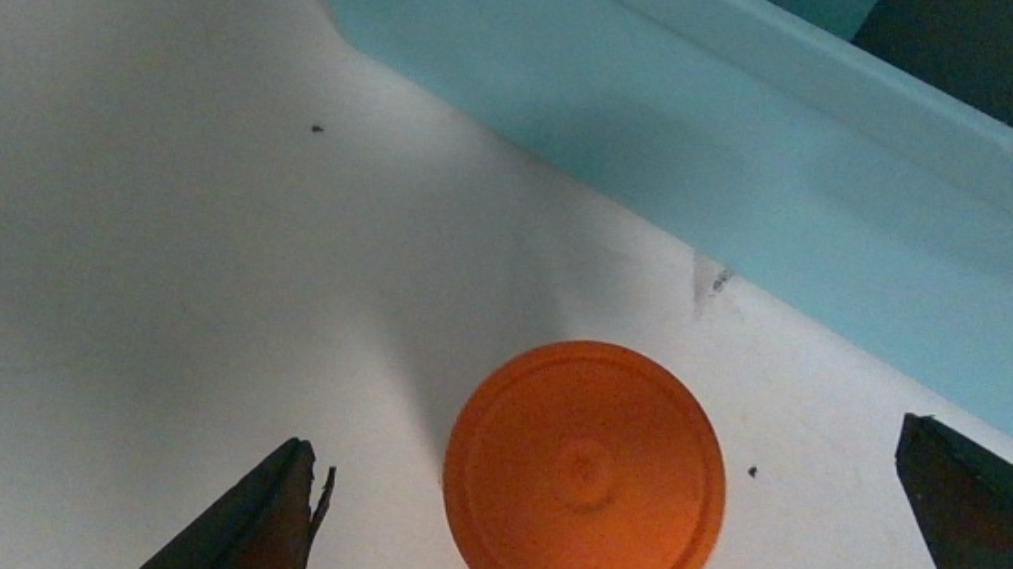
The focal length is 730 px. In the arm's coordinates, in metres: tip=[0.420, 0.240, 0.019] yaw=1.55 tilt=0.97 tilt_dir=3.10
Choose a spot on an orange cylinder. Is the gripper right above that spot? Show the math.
Orange cylinder: at (586, 482)
Where the gripper would land: (563, 471)
Gap right in the image ≈ 0.004 m
Gap up in the image ≈ -0.001 m
Image right, in the arm's axes = (cos(yaw), sin(yaw)) = (cos(1.55), sin(1.55)) = (0.021, 1.000)
Image up, in the arm's axes = (-sin(yaw), cos(yaw)) = (-1.000, 0.021)
Move = gap right × image right + gap up × image up = 0.004 × (0.021, 1.000) + (-0.001) × (-1.000, 0.021) = (0.001, 0.004) m
Target = tip + move = (0.420, 0.240) + (0.001, 0.004) = (0.421, 0.244) m
Distance to move = √(0.001² + 0.004²) = 0.004 m
Lined up (within 0.02 m)? 0.004 < 0.02, so yes
